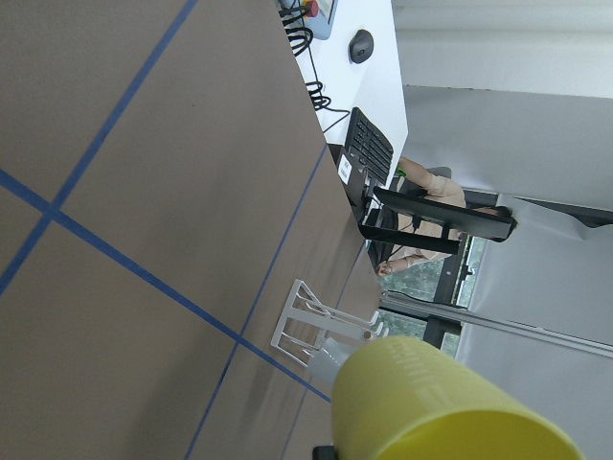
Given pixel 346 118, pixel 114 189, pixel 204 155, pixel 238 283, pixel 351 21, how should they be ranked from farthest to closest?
pixel 346 118 > pixel 351 21 > pixel 238 283 > pixel 204 155 > pixel 114 189

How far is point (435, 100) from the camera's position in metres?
2.40

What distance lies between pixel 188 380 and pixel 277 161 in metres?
0.34

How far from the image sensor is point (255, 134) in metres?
0.62

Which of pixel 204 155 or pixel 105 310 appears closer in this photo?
pixel 105 310

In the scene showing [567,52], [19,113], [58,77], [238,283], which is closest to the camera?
[19,113]

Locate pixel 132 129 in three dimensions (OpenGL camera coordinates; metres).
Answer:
(-0.168, 0.099, -0.430)

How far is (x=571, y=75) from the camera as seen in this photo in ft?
6.92

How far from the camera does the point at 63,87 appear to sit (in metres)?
0.36

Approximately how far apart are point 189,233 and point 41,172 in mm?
199

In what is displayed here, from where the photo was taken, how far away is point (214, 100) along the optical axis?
530 millimetres

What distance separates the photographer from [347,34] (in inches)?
42.58

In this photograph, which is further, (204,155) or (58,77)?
(204,155)

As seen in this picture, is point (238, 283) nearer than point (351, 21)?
Yes

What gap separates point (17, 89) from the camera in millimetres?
327

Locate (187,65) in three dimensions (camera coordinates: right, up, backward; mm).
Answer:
(-129, 180, -480)

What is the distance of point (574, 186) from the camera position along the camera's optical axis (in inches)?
104.26

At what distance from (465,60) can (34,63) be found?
2368mm

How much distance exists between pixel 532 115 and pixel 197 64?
221.5 cm

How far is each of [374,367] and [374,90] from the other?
1269 mm

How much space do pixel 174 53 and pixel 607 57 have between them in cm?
234.1

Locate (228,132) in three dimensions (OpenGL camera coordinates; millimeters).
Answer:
(-100, 127, -568)

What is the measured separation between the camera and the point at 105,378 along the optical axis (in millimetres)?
460
